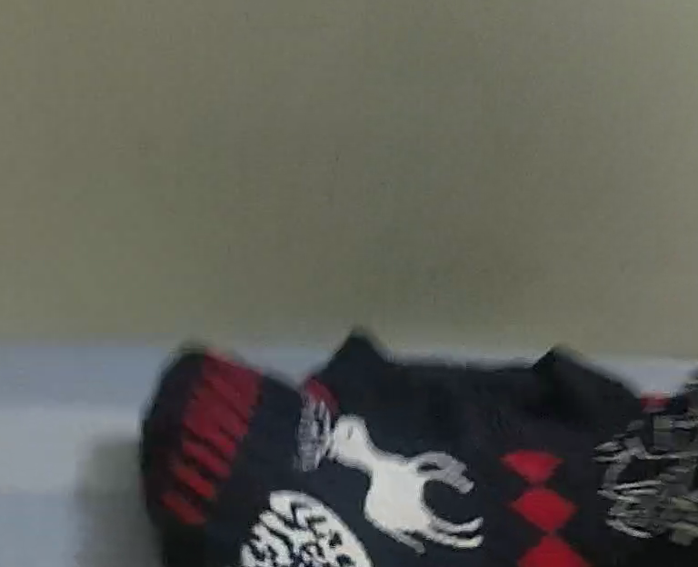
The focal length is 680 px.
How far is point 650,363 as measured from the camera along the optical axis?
422 millimetres

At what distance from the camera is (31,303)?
32.8 centimetres

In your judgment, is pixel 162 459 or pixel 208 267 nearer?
pixel 162 459

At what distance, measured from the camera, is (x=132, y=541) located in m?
0.23

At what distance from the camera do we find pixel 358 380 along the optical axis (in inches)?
12.43

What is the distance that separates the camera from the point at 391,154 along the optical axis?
334 millimetres

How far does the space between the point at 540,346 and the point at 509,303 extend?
4.0 centimetres

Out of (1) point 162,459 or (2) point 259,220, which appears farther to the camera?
(2) point 259,220

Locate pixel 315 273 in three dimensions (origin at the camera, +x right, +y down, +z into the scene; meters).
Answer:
(-0.017, -0.005, 0.355)

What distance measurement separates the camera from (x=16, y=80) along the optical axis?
28.0 centimetres

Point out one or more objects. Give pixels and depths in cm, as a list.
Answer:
- bed (38, 464): 25.9 cm

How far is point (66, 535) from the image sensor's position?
0.23 meters

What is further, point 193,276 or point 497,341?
point 497,341

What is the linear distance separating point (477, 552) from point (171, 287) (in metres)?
0.20

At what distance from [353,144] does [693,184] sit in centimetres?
20.9

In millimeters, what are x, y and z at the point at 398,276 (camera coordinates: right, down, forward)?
(26, -4, 365)

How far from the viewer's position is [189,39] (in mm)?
291

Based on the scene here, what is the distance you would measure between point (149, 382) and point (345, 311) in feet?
0.36
